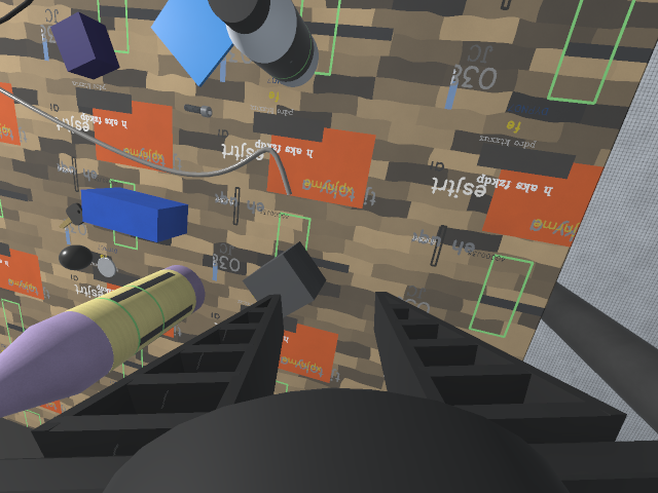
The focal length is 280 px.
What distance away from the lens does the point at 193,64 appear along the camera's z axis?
246 millimetres

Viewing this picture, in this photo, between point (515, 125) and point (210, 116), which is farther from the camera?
point (210, 116)

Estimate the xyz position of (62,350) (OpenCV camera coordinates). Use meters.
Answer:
(-0.172, 0.067, 0.182)

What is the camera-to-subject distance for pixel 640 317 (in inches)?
36.63

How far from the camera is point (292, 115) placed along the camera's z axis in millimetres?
243

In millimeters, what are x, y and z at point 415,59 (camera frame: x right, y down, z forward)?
(66, -142, 214)

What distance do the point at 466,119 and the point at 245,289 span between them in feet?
0.833

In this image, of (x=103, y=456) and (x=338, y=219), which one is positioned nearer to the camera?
(x=103, y=456)

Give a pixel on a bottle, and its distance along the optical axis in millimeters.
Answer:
(270,37), 164 millimeters

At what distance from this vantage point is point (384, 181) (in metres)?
0.241

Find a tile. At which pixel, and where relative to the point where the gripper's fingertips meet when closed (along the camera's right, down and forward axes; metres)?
[193, 36], offset (-0.115, -0.206, 0.127)

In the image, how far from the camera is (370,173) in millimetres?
241

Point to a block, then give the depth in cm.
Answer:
[135, 213], 25.5 cm

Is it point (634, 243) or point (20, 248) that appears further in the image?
point (634, 243)

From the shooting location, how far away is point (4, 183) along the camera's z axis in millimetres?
331

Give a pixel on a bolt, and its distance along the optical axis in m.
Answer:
(199, 110), 0.252 m

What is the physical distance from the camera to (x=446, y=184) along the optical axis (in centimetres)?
23.1

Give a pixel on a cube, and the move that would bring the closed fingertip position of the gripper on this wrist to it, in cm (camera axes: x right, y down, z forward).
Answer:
[288, 279], offset (-3.3, 0.1, 11.9)

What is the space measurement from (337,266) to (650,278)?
119.4 cm

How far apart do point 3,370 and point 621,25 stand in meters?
0.440

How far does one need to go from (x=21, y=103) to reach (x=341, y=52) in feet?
1.106

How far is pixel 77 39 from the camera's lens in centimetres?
24.2
